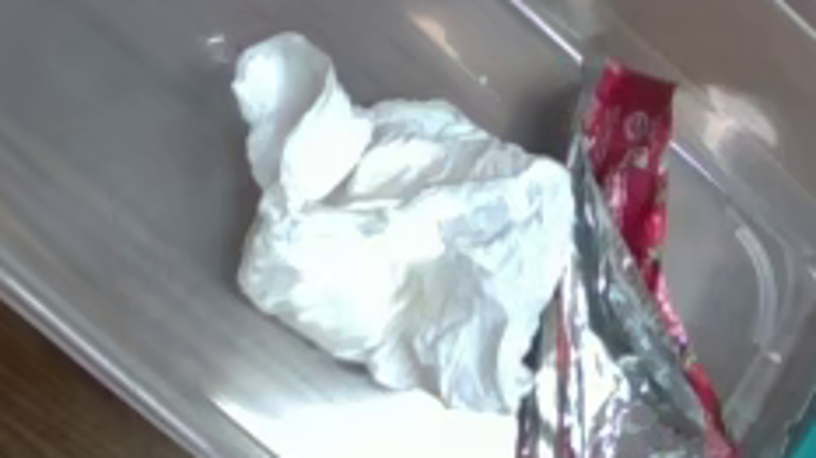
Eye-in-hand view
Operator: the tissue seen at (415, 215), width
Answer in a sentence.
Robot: To fit around the tissue seen at (415, 215), the fingers should spread 8.9 centimeters.
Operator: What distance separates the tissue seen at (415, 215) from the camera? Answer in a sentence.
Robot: The range from the camera to the tissue seen at (415, 215) is 31.6 centimeters.
